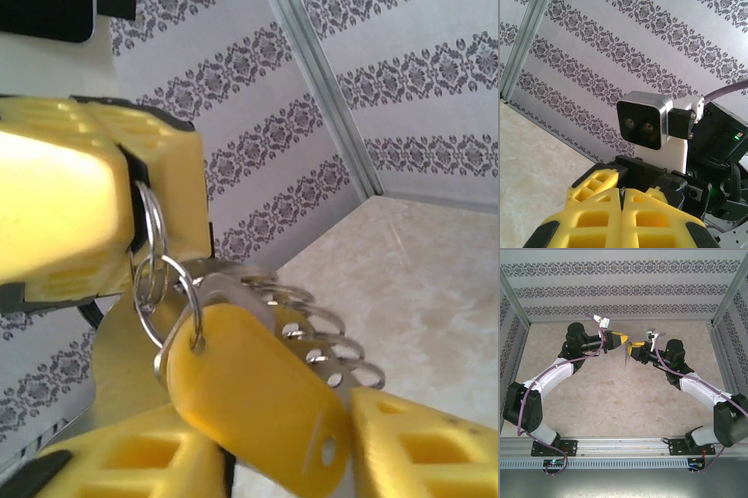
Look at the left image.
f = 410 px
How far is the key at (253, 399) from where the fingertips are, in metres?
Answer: 0.024 m
